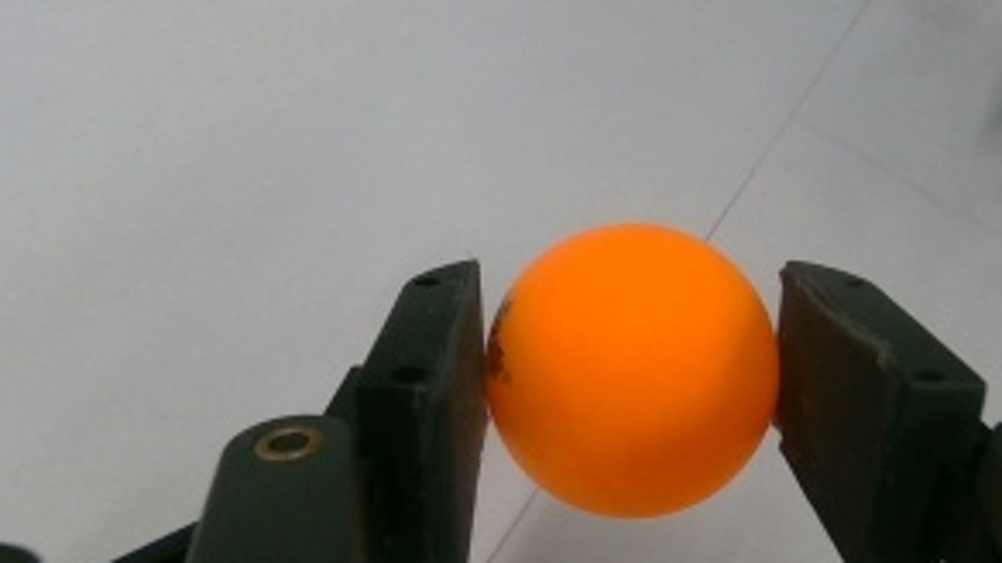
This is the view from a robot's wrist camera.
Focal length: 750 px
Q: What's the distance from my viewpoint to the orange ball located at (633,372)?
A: It's 0.102m away.
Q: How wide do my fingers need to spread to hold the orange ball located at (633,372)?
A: My estimate is 0.043m.
